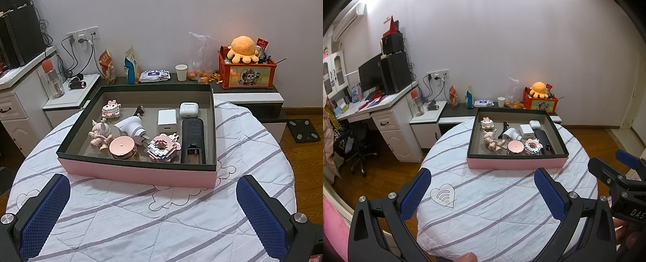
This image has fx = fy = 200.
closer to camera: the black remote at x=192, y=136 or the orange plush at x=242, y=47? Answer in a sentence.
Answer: In this photo, of the black remote at x=192, y=136 and the orange plush at x=242, y=47, the one closer to the camera is the black remote.
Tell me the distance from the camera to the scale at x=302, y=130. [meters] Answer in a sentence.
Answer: Measured from the camera, the scale at x=302, y=130 is 1.285 m away.
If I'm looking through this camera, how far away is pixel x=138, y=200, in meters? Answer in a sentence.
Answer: From where the picture was taken, pixel x=138, y=200 is about 0.311 m away.
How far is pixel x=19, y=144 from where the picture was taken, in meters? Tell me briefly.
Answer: Measured from the camera, pixel x=19, y=144 is 1.165 m away.
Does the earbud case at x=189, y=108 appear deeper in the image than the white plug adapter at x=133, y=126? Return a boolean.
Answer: True
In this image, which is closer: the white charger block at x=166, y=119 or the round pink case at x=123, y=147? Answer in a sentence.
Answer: Weighing the white charger block at x=166, y=119 against the round pink case at x=123, y=147 for camera distance, the nearer is the round pink case.
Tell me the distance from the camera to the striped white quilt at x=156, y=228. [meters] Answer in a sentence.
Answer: The striped white quilt at x=156, y=228 lies at roughly 0.272 m from the camera.
